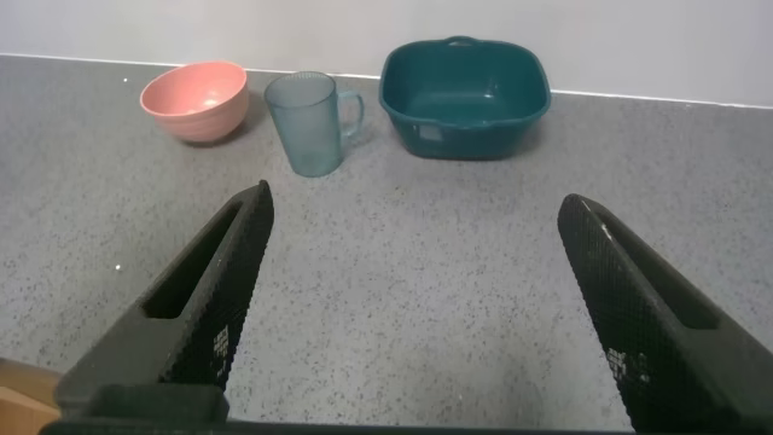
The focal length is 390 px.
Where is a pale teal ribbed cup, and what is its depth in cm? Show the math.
Pixel: (307, 121)
Edge pixels: (303, 71), (339, 166)
Span in the image = √((339 - 303)² + (166 - 71)²) = 102 px
Real span ≈ 12.5 cm
Depth = focal length × real span / span in the image = 390 × 12.5 / 102 = 47.8 cm
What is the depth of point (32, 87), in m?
0.73
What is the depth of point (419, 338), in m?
0.36
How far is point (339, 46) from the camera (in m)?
0.65
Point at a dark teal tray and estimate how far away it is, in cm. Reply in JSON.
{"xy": [465, 93], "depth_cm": 60.5}
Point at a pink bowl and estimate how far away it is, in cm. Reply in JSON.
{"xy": [195, 99], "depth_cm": 59.9}
